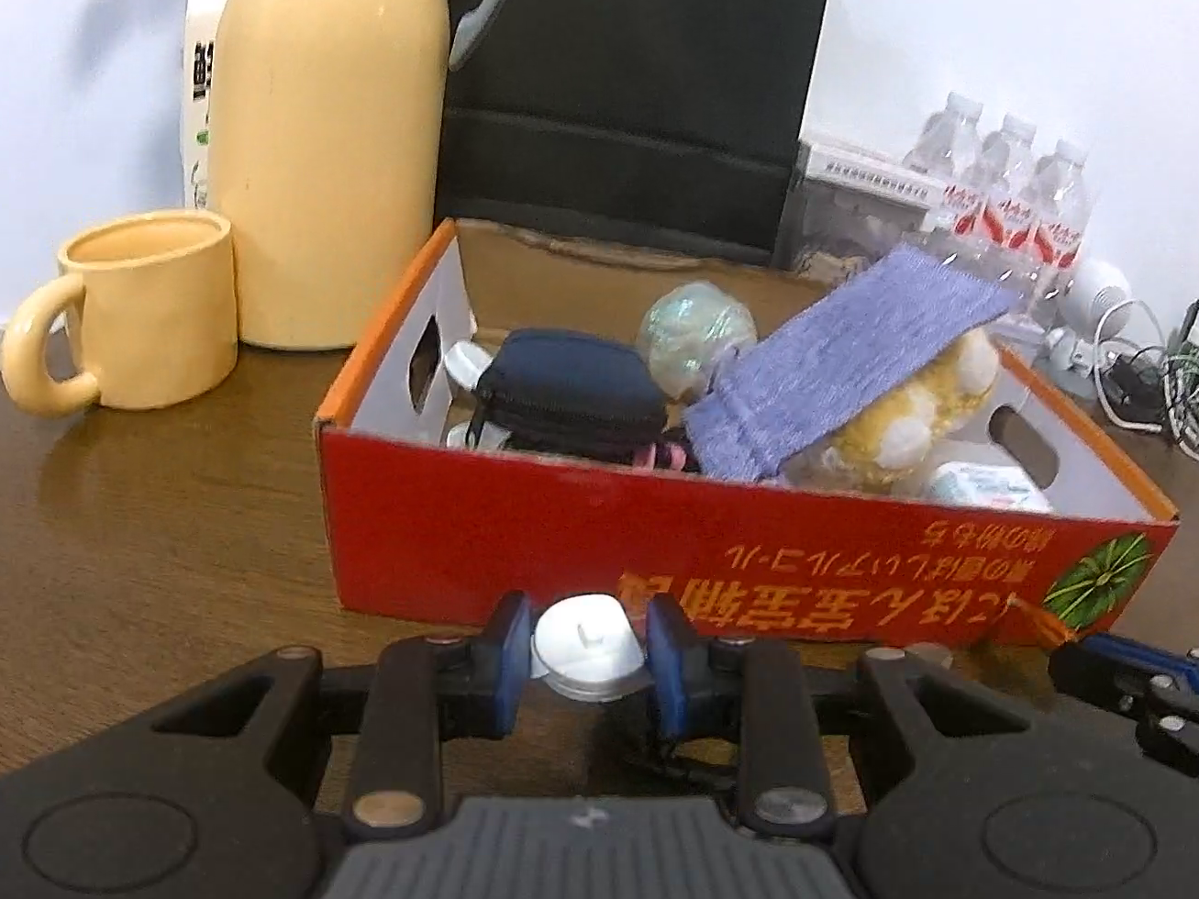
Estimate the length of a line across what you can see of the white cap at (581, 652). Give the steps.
True size ≈ 1.9 cm
Opposite edges: (546, 668), (632, 630)
Size in pixels = √((632 - 546)² + (668 - 630)²) = 94 px
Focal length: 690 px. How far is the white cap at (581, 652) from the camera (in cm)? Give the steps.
Depth = focal length × true size / size in pixels = 690 × 1.9 / 94 = 13.9 cm
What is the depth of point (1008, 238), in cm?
49.6
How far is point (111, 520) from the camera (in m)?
0.22
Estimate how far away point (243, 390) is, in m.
0.31
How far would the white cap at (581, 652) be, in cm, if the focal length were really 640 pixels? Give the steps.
Depth = focal length × true size / size in pixels = 640 × 1.9 / 94 = 12.9 cm
